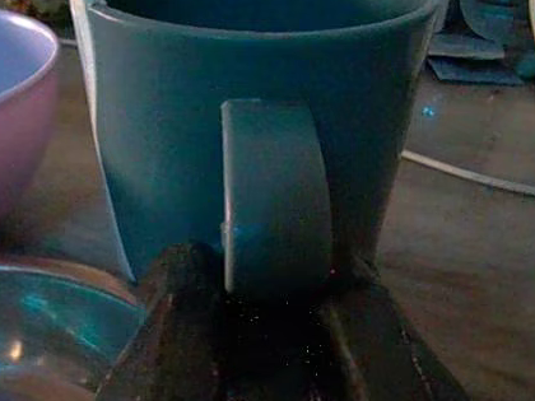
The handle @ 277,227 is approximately 1.4 centimetres in width.
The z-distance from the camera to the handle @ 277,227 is 6.9 centimetres.
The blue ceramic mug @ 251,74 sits 8.5 centimetres from the camera.
